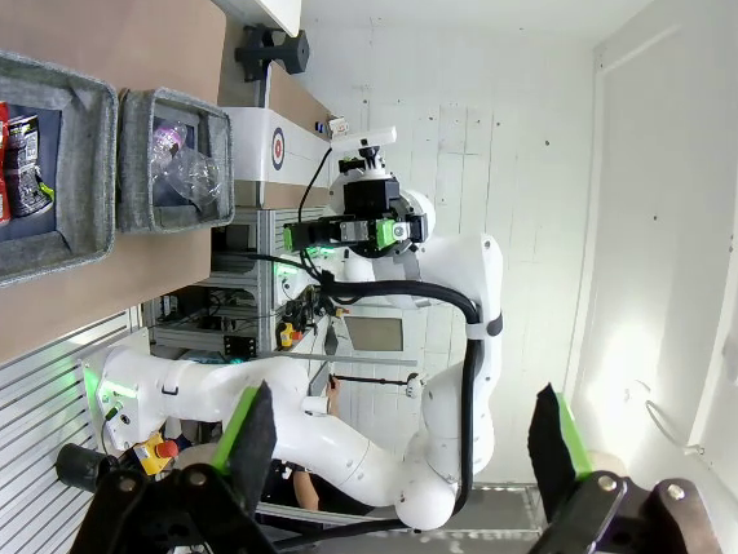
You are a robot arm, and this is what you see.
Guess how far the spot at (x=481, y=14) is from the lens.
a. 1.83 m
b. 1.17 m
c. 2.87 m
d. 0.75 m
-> c
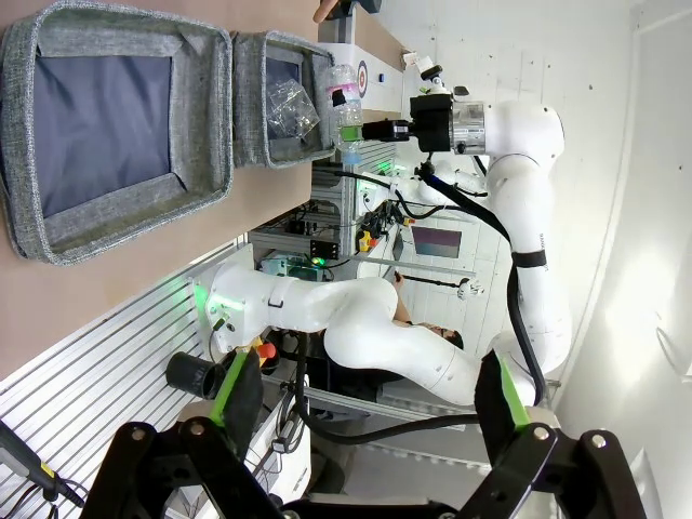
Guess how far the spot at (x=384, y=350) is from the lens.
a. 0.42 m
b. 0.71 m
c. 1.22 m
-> b
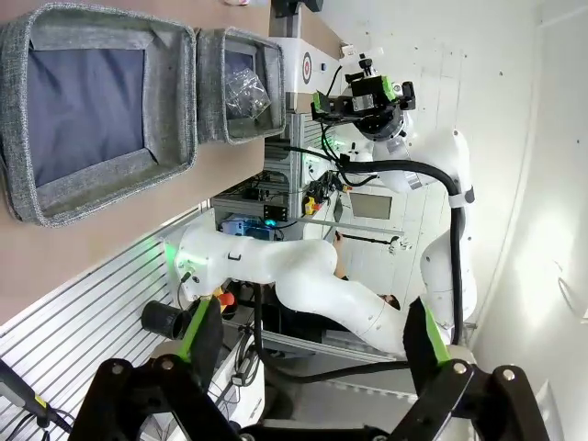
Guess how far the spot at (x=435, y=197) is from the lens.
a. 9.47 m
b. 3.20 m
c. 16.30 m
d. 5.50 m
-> b
